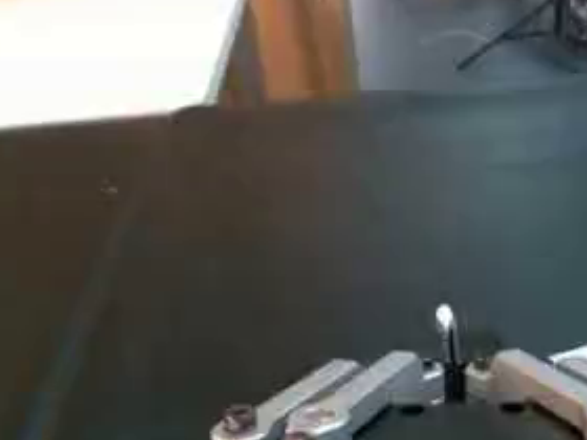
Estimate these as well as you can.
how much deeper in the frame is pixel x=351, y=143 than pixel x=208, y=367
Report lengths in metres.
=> About 0.153 m.
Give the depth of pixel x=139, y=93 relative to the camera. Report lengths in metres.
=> About 0.639 m.
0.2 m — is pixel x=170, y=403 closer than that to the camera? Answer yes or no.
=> No.
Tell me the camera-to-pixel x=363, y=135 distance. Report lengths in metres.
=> About 0.521 m.
